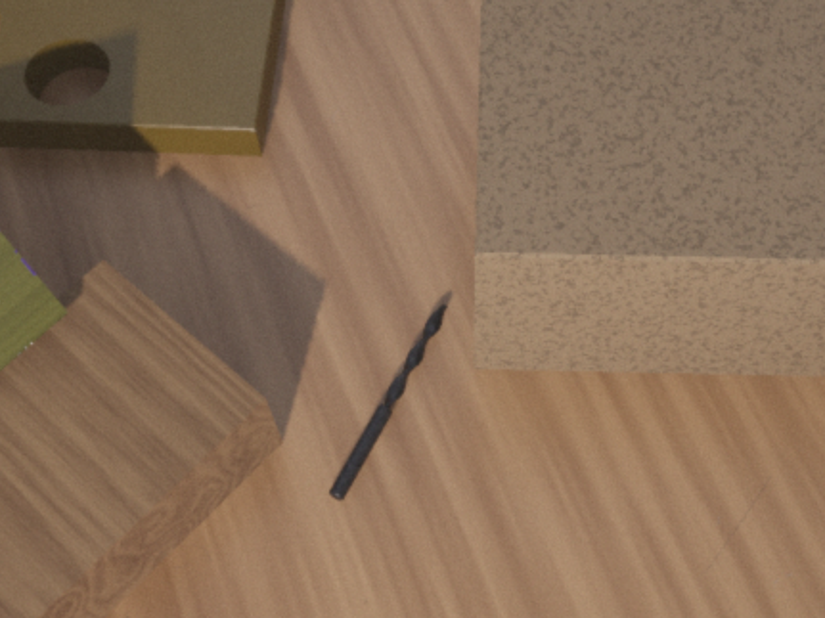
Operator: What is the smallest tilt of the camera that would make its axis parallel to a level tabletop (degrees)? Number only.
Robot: 61
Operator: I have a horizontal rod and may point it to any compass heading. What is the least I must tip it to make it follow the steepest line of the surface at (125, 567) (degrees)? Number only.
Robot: 90
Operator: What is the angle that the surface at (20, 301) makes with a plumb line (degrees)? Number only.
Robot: 27
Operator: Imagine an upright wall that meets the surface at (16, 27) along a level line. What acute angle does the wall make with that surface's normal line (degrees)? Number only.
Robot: 0
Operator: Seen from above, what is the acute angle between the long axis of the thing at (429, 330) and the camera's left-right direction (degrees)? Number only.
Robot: 63
